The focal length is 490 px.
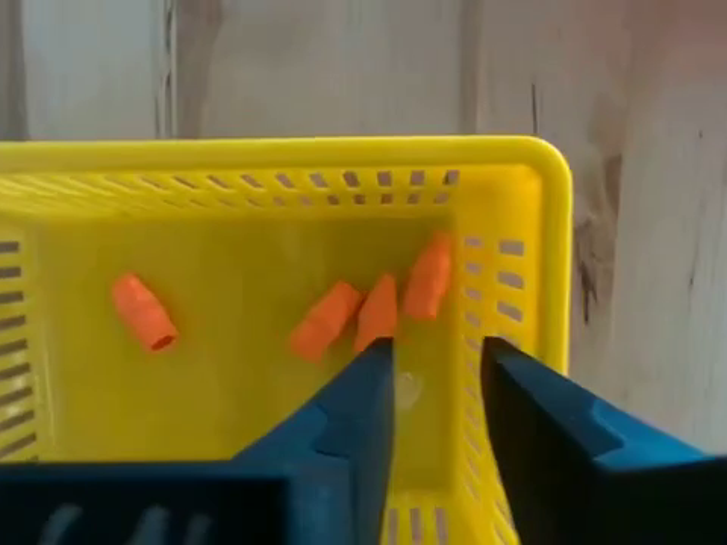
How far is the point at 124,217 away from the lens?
0.478ft

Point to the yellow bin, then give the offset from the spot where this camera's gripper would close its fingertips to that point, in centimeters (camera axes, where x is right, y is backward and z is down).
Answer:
[547,197], offset (1.5, 2.1, -3.2)

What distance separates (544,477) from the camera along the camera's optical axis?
0.069 metres

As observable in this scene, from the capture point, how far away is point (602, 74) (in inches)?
5.36

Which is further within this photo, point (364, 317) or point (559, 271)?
point (364, 317)

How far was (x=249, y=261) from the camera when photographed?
146 mm

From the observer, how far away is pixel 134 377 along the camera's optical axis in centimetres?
15.2

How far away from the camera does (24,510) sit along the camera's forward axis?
3.7 centimetres

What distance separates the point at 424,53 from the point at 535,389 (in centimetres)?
10.3

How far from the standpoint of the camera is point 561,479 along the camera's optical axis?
0.063 meters

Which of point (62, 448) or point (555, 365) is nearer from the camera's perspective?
point (555, 365)

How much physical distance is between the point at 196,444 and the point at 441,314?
8.4cm

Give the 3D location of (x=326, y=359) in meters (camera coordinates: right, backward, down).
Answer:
(-0.011, -0.147, 0.026)

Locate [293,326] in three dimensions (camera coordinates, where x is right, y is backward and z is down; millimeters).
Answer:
(-20, -146, 16)

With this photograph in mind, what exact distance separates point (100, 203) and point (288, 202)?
0.046m

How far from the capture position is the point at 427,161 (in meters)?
0.086

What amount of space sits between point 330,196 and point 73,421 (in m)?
0.109
